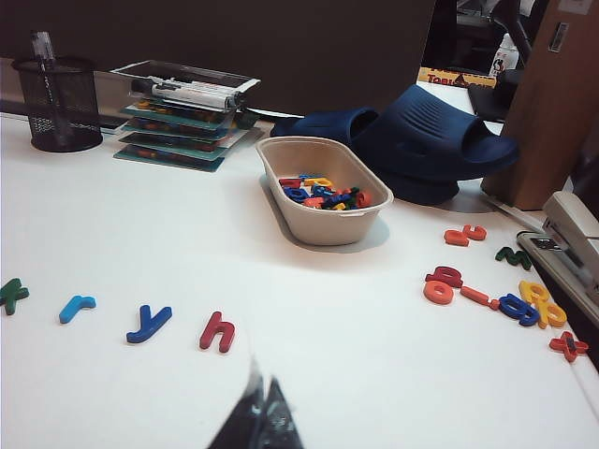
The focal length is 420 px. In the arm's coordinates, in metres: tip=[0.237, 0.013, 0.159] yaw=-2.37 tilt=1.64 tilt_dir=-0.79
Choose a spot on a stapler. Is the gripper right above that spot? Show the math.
Stapler: at (570, 238)
Where the gripper would land: below the image
Gap right in the image: about 0.260 m
Gap up in the image: about 0.284 m
Image right, in the arm's axes = (cos(yaw), sin(yaw)) = (cos(-2.37), sin(-2.37)) = (-0.717, -0.697)
Image up, in the arm's axes = (-sin(yaw), cos(yaw)) = (0.697, -0.717)
Move = gap right * image right + gap up * image up = 0.260 * (-0.717, -0.697) + 0.284 * (0.697, -0.717) = (0.012, -0.385) m
New position = tip + move = (0.237, 0.013) + (0.012, -0.385) = (0.249, -0.372) m
Length of the move = sqrt(0.012^2 + (-0.385)^2) = 0.385 m
Lined up (within 0.02 m)? 0.385 >= 0.02, so no
